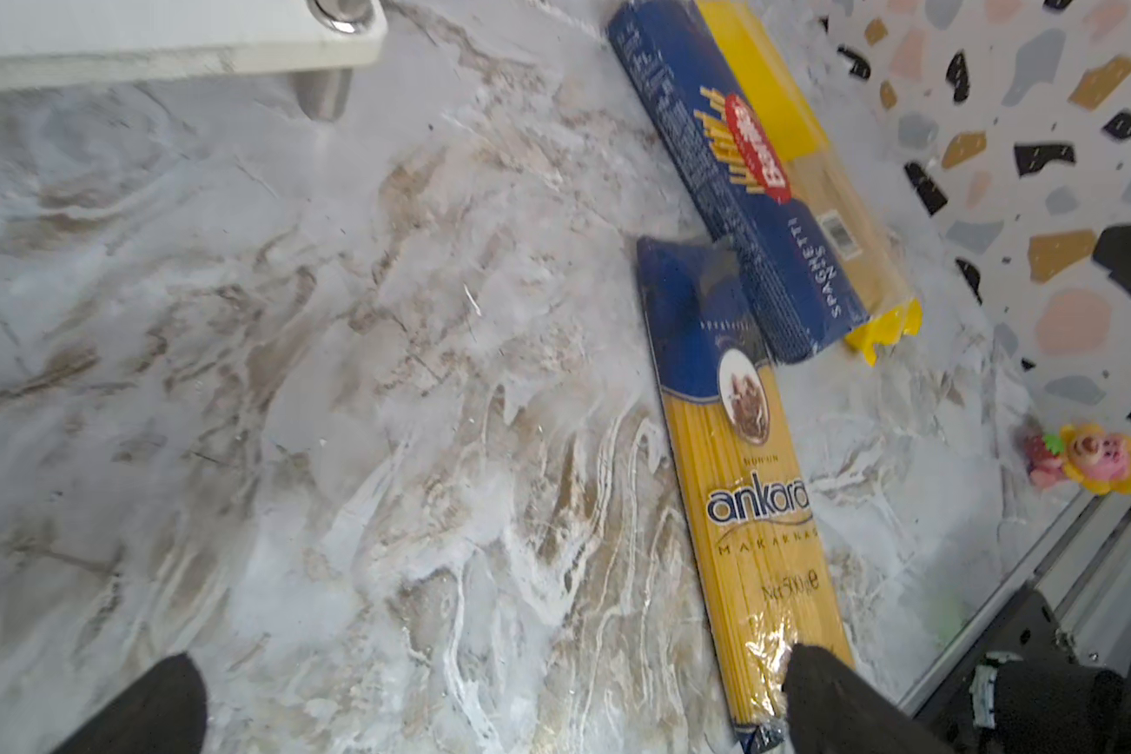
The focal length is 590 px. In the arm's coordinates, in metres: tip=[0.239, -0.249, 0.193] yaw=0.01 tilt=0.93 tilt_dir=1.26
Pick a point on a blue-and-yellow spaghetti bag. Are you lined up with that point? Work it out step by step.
Blue-and-yellow spaghetti bag: at (771, 603)
Going straight down, the gripper lands at: (323, 652)
Offset right in the picture ≈ 0.229 m
Offset up in the picture ≈ 0.018 m
Picture right, in the arm's axes = (cos(yaw), sin(yaw)) = (cos(0.01), sin(0.01)) = (1.000, 0.010)
Picture up, in the arm's axes = (-sin(yaw), cos(yaw)) = (-0.010, 1.000)
Move = offset right × picture right + offset up × picture up = 0.229 × (1.000, 0.010) + 0.018 × (-0.010, 1.000) = (0.229, 0.020) m
New position = tip + move = (0.239, -0.249) + (0.229, 0.020) = (0.468, -0.229) m
Length of the move = √(0.229² + 0.020²) = 0.230 m
Lined up (within 0.02 m)? 0.230 ≥ 0.02, so no
